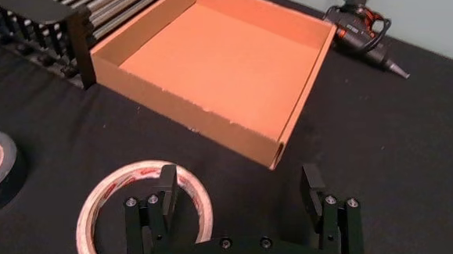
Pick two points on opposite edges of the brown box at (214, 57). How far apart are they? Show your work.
True size ≈ 19.7 cm
Edge pixels: (131, 20), (305, 98)
Size in the image = sqrt((305 - 131)^2 + (98 - 20)^2) = 191 px
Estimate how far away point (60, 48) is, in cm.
29.7
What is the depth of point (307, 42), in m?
0.40
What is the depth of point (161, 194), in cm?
15.9
